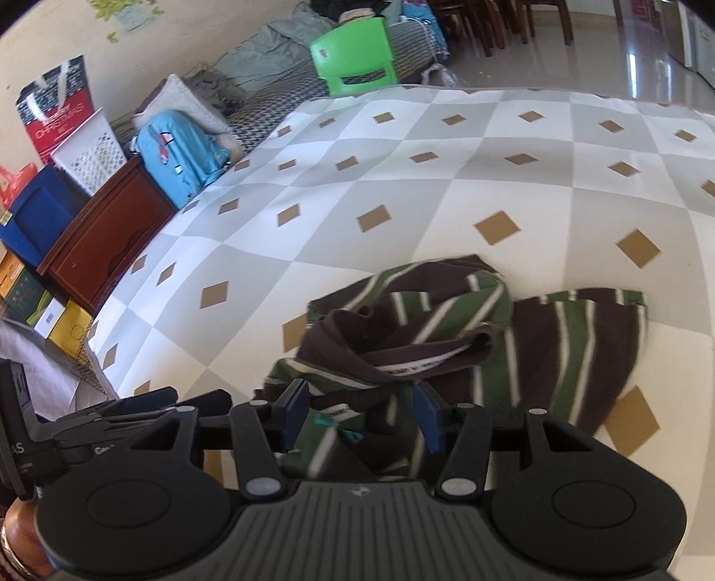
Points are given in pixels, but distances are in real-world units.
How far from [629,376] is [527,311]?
0.108 meters

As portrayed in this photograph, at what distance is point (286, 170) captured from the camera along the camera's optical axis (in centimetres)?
68.1

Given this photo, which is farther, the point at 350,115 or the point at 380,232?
the point at 350,115

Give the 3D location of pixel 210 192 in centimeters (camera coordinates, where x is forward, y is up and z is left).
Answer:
(72.8, 29.1, 36.8)

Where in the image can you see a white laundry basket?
[90, 152]

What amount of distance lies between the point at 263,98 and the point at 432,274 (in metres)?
1.066

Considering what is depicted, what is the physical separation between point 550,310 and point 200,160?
847 mm

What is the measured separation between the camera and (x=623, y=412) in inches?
7.23

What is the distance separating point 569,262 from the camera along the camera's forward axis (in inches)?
11.09

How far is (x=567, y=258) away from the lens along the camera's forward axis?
11.22 inches

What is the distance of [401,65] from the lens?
1.232 meters

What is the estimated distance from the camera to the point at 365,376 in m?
0.242

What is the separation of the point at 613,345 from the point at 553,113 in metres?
0.535

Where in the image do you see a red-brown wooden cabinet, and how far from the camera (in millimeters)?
(107, 233), 795 millimeters

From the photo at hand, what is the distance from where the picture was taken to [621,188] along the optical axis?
0.304 metres

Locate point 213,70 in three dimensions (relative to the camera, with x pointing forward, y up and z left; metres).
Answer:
(1.098, 1.077, 0.652)

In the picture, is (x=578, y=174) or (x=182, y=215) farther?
(x=182, y=215)

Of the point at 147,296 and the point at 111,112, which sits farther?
the point at 111,112

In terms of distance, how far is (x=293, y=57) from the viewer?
124.2 cm

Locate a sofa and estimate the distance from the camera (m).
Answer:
(277, 90), 1.006 m
